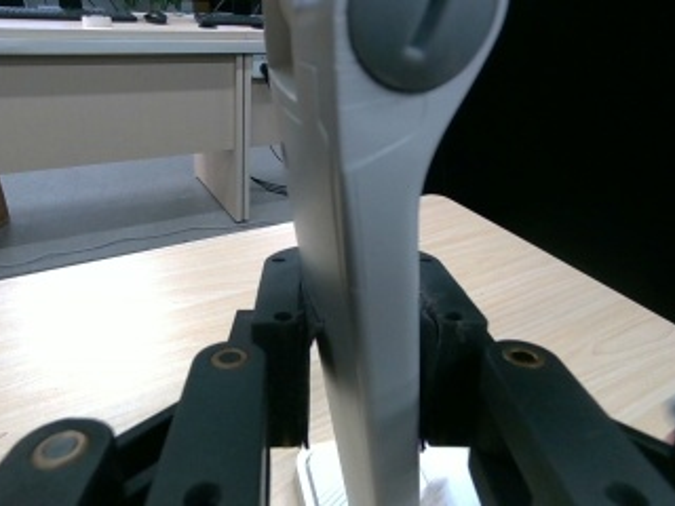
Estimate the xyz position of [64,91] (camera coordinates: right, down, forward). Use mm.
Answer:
(-845, -499, 1353)

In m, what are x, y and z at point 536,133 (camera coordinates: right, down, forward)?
(0.544, -0.327, 1.283)

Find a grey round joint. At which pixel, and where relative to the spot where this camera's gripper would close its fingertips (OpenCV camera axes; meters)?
(418, 34), offset (0.006, -0.033, -0.057)

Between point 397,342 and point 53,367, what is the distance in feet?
1.261

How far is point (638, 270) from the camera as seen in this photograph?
1146mm

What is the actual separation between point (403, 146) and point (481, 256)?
0.568m

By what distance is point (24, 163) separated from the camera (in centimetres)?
140.3

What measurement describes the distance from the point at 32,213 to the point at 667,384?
6.970ft

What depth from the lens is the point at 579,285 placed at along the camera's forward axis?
558 mm

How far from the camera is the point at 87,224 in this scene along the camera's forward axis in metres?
1.800

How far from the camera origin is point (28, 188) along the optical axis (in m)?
2.016

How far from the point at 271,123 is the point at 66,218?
0.940 metres

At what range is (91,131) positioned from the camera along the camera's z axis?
1.457m

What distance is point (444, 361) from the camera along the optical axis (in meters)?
0.079

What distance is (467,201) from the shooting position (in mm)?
1522

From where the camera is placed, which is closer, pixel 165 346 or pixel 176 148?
pixel 165 346

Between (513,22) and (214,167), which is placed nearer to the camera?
(513,22)
